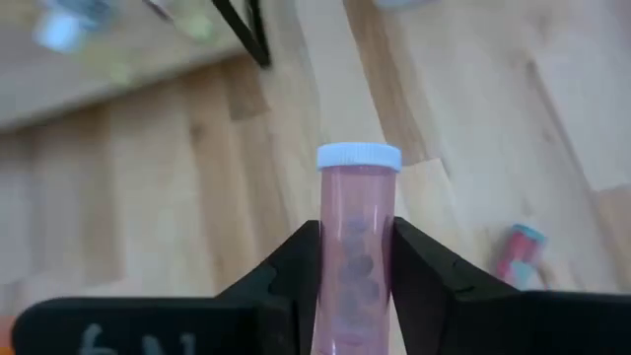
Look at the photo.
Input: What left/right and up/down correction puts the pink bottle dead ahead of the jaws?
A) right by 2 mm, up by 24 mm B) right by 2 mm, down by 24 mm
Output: A
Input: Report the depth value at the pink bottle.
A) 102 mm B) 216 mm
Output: A
